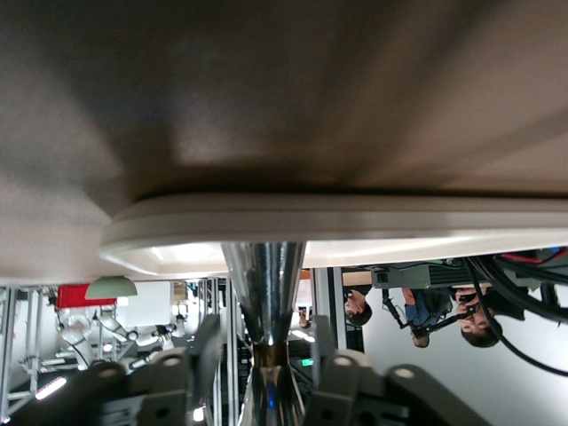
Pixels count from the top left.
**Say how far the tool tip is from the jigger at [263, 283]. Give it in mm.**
59 mm away.

